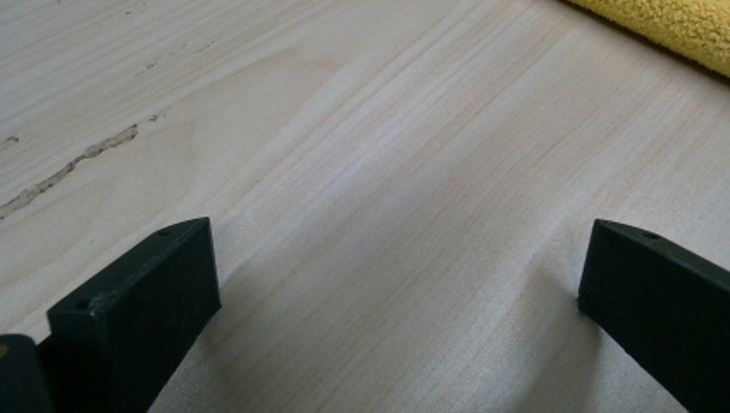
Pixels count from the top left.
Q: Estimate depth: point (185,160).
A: 117 mm
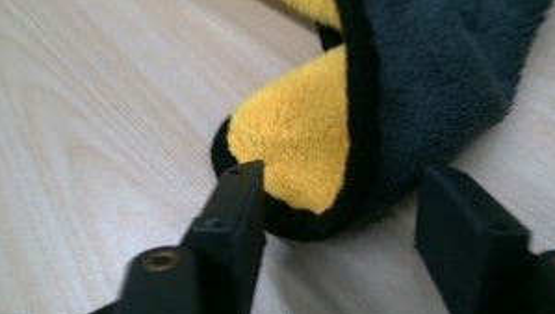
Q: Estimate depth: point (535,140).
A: 117 mm
